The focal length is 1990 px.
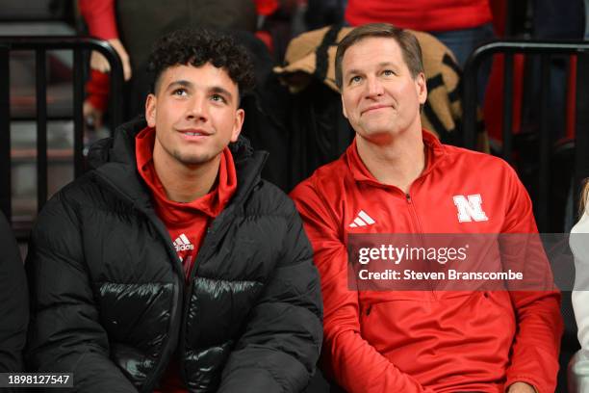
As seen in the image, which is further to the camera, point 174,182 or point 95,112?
point 95,112

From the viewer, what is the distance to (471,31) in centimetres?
830

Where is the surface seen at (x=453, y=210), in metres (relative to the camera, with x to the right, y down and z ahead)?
(0.49, 0.04, 6.16)

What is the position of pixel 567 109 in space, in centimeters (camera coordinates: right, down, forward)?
(121, -39, 879)

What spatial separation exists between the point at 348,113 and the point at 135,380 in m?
1.32

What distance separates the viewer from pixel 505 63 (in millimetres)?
7402

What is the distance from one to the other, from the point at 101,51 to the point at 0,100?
0.60m

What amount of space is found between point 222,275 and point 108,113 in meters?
4.85

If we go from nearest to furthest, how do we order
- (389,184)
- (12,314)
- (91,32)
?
1. (12,314)
2. (389,184)
3. (91,32)

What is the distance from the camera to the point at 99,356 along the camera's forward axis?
528 centimetres

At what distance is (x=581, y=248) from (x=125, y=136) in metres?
1.38

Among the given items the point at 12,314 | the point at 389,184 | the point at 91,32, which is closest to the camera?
the point at 12,314

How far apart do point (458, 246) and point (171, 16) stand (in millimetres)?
2436

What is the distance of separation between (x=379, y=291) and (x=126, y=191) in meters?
0.93

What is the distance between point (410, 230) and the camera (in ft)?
20.0

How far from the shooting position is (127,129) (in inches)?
234

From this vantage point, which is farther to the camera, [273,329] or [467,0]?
[467,0]

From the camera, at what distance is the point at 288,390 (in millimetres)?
5344

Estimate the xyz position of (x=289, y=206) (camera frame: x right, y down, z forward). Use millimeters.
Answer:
(-16, 30, 5871)

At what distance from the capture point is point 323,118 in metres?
7.81

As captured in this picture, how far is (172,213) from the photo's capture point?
5672 millimetres

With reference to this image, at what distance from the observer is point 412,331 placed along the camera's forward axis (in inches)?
229

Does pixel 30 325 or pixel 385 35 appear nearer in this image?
pixel 30 325
